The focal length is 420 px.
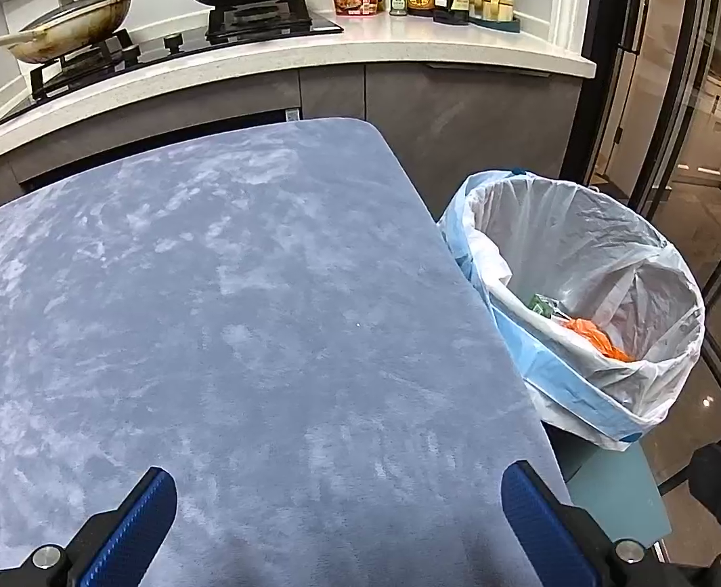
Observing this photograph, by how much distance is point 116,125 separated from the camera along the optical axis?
620mm

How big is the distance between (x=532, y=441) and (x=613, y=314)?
0.301 metres

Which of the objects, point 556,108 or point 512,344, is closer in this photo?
point 512,344

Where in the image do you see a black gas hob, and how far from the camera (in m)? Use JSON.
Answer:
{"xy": [199, 39], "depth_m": 0.767}

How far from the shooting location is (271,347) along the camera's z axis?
25.1cm

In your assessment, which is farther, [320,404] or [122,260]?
[122,260]

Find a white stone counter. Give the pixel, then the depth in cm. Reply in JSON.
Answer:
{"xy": [403, 43], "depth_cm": 64.8}

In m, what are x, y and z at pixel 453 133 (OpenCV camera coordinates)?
(0.194, -0.337, 0.813)

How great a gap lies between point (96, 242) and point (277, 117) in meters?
0.474

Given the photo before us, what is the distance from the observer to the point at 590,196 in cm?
39.0

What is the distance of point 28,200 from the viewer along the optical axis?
0.443 metres

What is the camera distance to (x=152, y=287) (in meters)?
0.292

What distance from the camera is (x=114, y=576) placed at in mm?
61

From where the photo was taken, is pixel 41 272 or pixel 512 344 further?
pixel 41 272

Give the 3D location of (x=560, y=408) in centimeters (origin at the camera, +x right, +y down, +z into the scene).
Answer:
(14.5, 7.8, 26.8)

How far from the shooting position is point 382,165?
1.368ft

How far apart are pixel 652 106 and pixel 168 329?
40.88 inches

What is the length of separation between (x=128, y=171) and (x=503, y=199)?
43.4 cm

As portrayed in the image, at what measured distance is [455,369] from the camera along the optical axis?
0.783 ft
